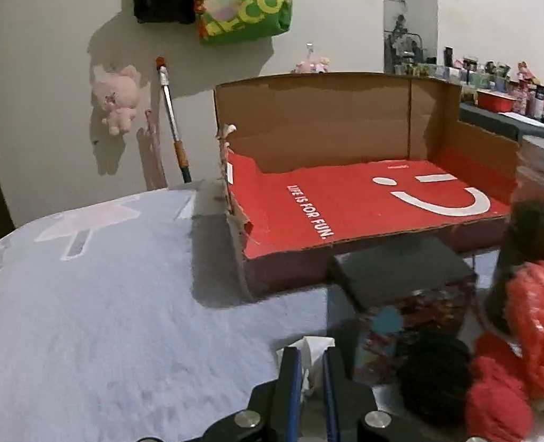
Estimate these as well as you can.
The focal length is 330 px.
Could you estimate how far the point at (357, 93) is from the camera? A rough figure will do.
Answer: 43 cm
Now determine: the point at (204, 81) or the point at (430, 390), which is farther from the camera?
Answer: the point at (204, 81)
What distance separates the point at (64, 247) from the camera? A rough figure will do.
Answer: 33 cm
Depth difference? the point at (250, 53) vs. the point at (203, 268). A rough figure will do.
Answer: 89 cm
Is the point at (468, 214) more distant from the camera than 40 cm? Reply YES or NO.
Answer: NO
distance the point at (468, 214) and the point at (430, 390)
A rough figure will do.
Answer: 25 cm
